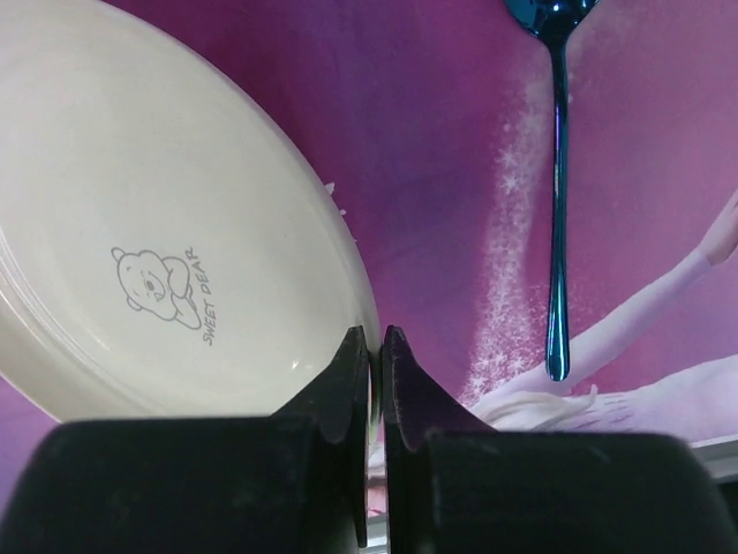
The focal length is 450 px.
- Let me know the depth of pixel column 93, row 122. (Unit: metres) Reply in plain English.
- It's 0.142 meters away.
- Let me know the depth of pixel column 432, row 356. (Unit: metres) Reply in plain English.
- It's 0.215 meters away.
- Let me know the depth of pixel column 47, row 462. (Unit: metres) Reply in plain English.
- It's 0.033 meters away.
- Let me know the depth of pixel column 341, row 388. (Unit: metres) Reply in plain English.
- It's 0.091 meters away.
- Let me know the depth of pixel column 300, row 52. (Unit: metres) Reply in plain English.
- It's 0.146 meters away.
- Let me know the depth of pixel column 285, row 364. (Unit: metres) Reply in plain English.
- It's 0.175 meters away.
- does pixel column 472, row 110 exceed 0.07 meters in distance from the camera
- yes
